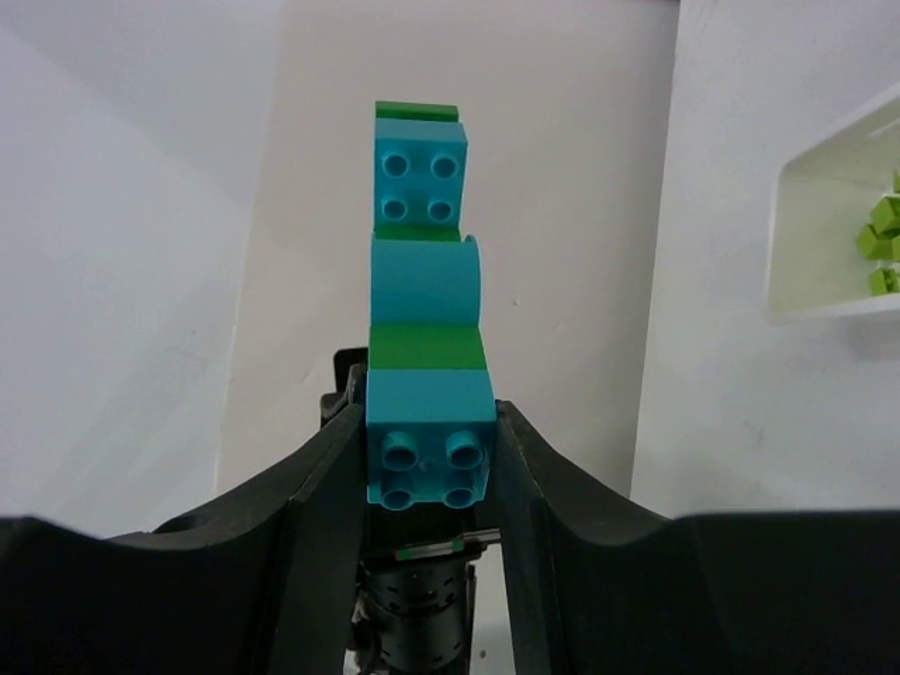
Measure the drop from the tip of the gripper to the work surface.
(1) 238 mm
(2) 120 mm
1
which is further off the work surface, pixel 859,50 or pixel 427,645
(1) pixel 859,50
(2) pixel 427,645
2
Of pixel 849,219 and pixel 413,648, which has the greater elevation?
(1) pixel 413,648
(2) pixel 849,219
1
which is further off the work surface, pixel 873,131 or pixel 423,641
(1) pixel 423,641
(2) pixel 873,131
1
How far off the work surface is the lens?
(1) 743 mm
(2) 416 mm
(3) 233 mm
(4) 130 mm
3
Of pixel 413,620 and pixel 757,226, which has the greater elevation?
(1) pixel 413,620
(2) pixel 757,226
1
